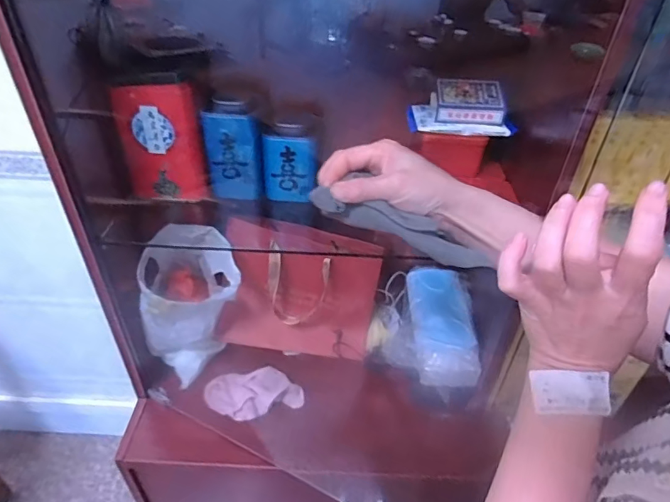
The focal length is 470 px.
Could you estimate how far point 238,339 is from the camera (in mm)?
886

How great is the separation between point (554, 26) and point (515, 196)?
2.106 m

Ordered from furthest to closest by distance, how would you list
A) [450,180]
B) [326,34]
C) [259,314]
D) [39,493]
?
1. [326,34]
2. [39,493]
3. [259,314]
4. [450,180]

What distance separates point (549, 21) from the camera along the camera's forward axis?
2317 millimetres

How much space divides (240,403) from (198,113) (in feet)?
1.570

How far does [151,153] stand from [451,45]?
1781mm

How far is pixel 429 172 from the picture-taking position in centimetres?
39.6

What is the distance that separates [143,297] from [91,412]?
0.798 meters

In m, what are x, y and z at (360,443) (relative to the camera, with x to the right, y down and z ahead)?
(0.081, 0.611, 1.482)

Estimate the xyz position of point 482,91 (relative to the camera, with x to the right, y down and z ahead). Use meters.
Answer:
(0.206, -0.222, 0.653)

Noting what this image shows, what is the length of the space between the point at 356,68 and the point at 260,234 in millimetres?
1321

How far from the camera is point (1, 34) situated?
1.486ft

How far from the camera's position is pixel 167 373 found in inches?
33.01

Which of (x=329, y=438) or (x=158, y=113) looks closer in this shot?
(x=158, y=113)

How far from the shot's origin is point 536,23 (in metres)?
2.271

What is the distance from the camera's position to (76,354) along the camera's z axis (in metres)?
1.145

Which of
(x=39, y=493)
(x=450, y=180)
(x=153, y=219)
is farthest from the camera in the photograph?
(x=39, y=493)

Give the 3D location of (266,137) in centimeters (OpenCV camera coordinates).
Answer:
(-9.9, -16.3, 67.2)

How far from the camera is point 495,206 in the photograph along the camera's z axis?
1.305ft

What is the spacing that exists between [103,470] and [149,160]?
1.015 metres

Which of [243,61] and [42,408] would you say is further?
[243,61]

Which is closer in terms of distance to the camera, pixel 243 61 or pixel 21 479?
pixel 21 479

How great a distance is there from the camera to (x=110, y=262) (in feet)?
2.190
